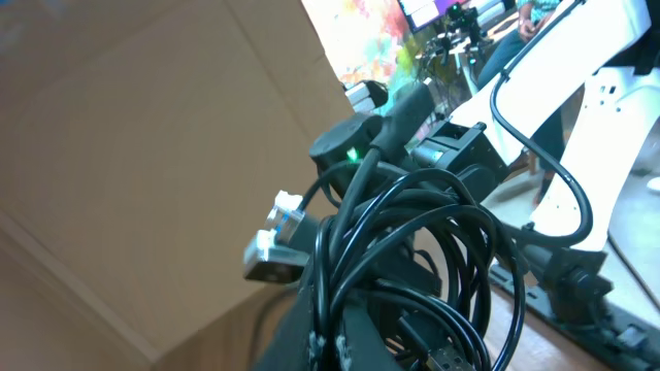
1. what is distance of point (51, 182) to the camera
Point (51, 182) sits about 69.8cm away.
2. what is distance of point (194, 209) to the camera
Point (194, 209) sits about 79.5cm away.
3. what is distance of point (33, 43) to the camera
Point (33, 43) sits about 63.5cm away.
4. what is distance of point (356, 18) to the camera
Point (356, 18) sits about 230.0cm away.
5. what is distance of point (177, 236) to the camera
Point (177, 236) sits about 80.0cm away.
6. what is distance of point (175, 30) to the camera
Point (175, 30) sits about 69.1cm away.
